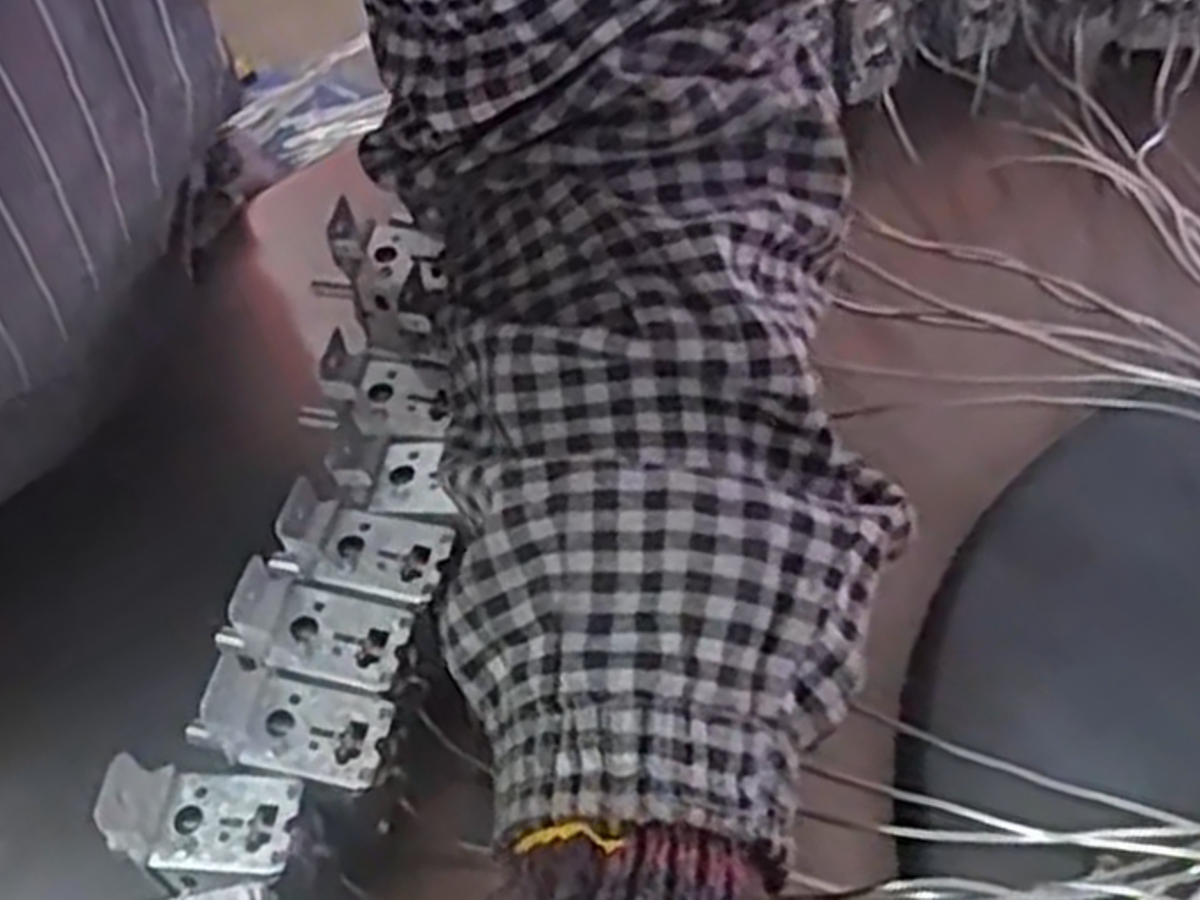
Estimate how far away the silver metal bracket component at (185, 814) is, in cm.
29.5
